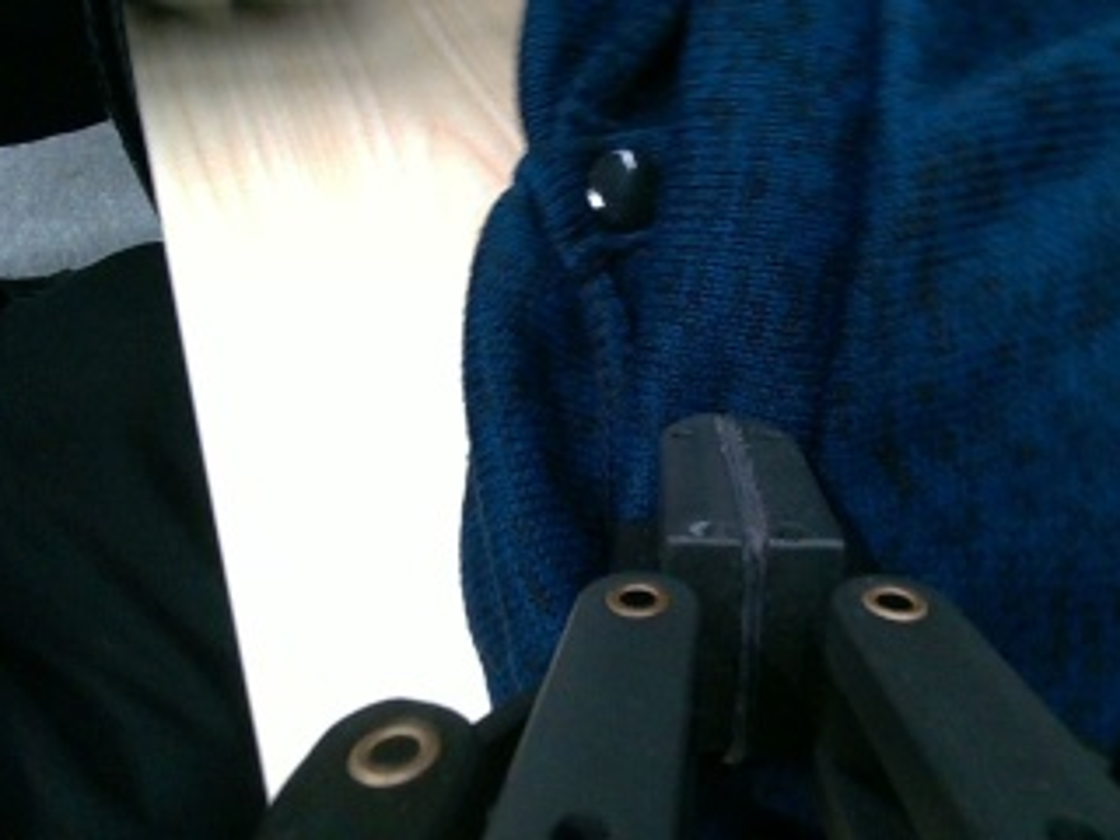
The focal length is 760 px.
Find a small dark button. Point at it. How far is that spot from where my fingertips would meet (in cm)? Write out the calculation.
Where the fingertips would meet: at (702, 464), depth ≈ 11.2 cm
Small dark button: at (617, 187), depth ≈ 14.5 cm
Forward = object depth - fingertip depth = 14.5 - 11.2 = 3.3 cm
Right of the fingertips ≈ -1.4 cm
Down from the fingertips ≈ -5.1 cm
Distance = √(forward² + right² + down²) = √(3.3² + (-1.4)² + (-5.1)²) = 6.2 cm
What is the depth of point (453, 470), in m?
0.137
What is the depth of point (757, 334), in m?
0.125
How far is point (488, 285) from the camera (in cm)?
13.5
